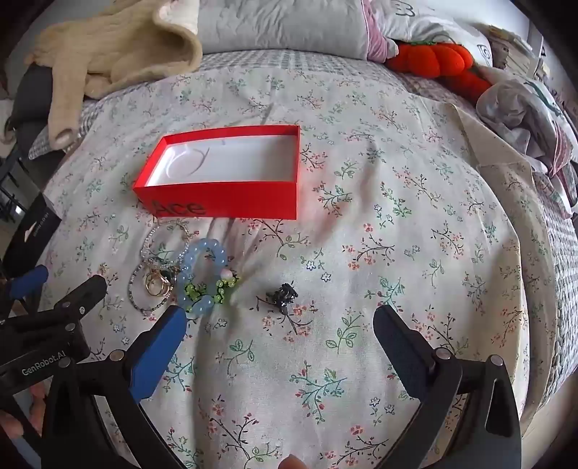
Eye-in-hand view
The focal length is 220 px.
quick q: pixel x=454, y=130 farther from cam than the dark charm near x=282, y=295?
yep
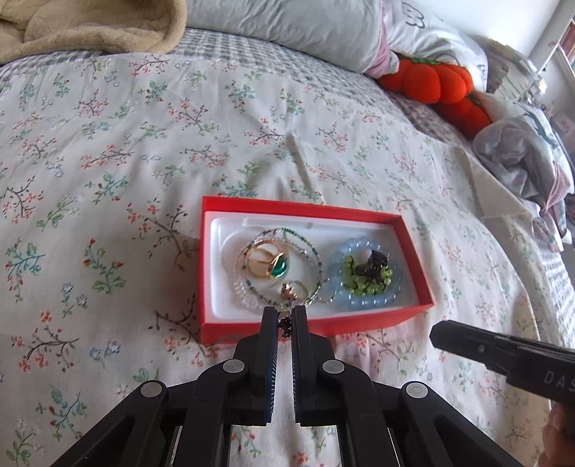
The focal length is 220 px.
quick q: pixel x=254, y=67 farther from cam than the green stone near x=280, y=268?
yep
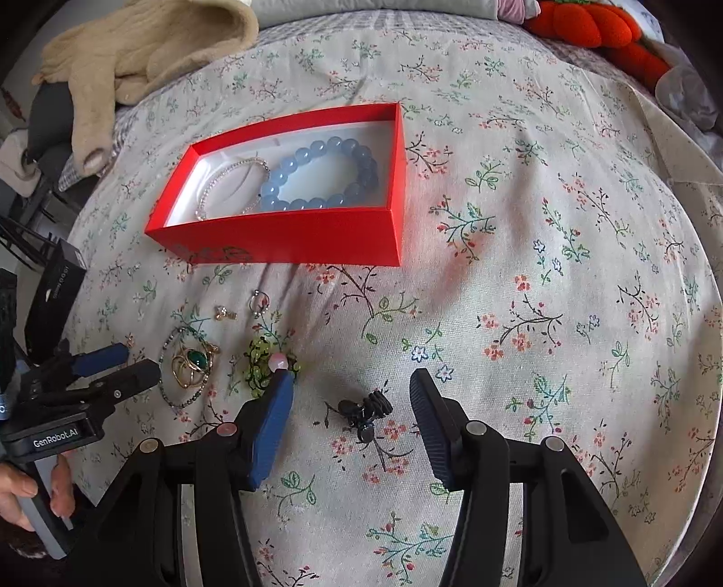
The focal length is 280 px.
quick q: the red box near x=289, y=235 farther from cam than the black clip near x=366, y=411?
yep
